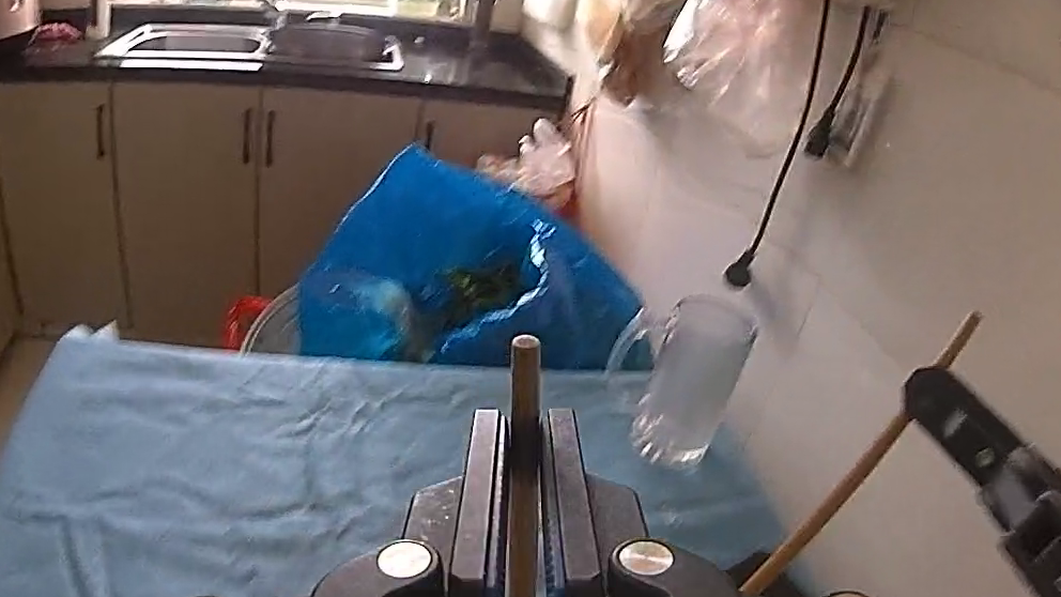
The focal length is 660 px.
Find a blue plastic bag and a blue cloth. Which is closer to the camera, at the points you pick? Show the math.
Blue plastic bag: pixel (432, 222), depth ≈ 89.0 cm
Blue cloth: pixel (153, 477), depth ≈ 45.5 cm
Depths: 45.5 < 89.0
Answer: blue cloth
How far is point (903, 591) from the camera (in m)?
0.514
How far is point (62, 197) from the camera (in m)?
1.336
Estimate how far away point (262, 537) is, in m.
0.441
